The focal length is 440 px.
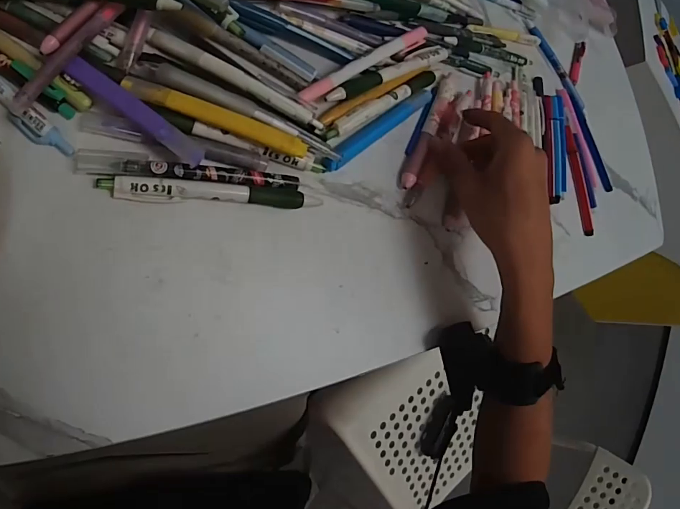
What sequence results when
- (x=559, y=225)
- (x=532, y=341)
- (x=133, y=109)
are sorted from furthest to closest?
(x=559, y=225) > (x=532, y=341) > (x=133, y=109)

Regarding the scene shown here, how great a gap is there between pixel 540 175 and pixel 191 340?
10.16 inches

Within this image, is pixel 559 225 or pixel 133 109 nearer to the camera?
pixel 133 109

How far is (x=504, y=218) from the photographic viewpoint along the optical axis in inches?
10.83

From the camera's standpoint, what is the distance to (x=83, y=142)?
8.91 inches

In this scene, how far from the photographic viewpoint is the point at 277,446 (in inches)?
16.23

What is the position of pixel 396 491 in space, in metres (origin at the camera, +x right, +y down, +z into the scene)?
(0.111, 0.397, 0.670)

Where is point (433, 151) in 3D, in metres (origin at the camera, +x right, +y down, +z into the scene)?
(0.075, -0.080, 0.335)

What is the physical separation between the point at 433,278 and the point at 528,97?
0.771ft

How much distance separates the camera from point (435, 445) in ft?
2.277

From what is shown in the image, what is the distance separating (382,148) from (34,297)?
10.27 inches

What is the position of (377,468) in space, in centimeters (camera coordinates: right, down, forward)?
(7.0, 33.7, 64.5)

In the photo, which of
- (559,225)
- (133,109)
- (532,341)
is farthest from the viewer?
(559,225)

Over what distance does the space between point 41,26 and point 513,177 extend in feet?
1.039

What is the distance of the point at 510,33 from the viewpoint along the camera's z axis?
1.376ft

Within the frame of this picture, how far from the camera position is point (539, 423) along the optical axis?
296mm

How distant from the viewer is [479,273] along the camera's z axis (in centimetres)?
37.0

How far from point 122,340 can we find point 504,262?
0.247 meters

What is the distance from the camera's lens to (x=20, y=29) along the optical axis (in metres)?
0.199

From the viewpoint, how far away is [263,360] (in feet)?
0.897

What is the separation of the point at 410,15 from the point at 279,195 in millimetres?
216
